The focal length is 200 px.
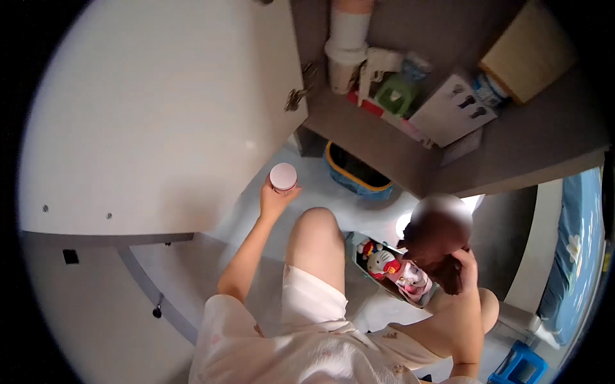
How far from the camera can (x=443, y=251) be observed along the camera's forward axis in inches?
10.06

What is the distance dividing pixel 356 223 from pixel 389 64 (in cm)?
56.2

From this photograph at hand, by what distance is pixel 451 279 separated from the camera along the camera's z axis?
248 mm

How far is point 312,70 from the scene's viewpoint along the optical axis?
32.4cm

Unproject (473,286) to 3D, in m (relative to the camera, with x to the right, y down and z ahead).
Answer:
(0.256, 0.148, 0.223)

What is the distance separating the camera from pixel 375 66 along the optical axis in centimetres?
30.9

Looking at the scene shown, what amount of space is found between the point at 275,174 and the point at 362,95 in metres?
0.260

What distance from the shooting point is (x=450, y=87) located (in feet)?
0.792

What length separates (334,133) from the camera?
43.5 centimetres

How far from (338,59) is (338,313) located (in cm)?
57.1

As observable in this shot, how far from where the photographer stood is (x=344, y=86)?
0.388 meters

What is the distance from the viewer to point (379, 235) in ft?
2.406

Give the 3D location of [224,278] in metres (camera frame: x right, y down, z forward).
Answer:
(-0.187, 0.162, 0.335)

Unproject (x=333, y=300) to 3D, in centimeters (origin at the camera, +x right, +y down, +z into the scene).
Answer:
(3.6, 24.8, 42.5)

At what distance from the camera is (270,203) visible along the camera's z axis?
0.432m
